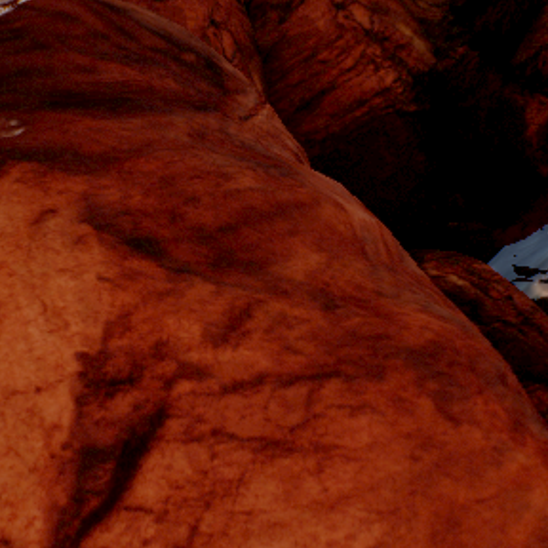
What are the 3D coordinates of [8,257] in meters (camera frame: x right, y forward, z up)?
(-3.32, 7.34, 0.22)

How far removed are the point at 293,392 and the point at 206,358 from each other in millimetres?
1125

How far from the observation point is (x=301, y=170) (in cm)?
1103

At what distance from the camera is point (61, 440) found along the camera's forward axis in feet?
21.8

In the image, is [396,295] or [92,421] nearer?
[92,421]

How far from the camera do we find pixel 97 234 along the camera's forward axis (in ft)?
25.1

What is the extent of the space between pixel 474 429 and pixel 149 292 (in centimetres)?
430

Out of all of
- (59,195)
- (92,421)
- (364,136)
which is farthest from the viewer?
(364,136)

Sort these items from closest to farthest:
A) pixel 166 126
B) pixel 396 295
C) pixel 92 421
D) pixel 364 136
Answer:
pixel 92 421
pixel 396 295
pixel 166 126
pixel 364 136

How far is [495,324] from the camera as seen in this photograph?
16449mm

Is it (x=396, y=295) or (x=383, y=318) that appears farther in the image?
(x=396, y=295)

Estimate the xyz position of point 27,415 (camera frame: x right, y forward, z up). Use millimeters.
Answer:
(-2804, 6778, -1582)

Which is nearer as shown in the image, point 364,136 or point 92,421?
point 92,421

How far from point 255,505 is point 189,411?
122 cm

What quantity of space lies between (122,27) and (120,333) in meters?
7.69

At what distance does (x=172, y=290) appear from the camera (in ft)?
24.9

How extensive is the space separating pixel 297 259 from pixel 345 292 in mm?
810

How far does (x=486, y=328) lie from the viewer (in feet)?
53.7

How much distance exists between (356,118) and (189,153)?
42.1 ft

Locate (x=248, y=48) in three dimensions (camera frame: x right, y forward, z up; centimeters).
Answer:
(-93, 2020, 768)

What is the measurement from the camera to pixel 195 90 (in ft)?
39.4

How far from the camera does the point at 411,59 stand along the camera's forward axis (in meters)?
21.2

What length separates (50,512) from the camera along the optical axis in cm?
626
